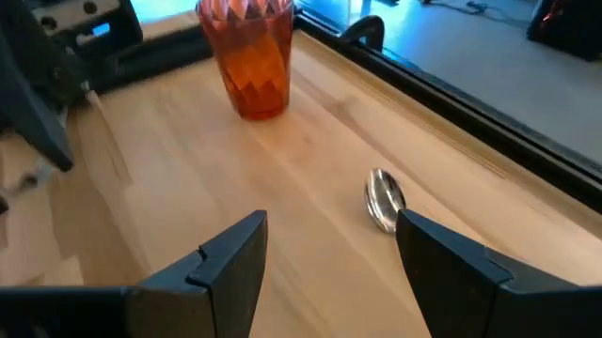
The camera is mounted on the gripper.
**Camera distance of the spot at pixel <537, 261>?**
22.3 cm.

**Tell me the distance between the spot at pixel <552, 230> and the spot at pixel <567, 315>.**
25.2 cm.

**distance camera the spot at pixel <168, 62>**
41.2 cm.

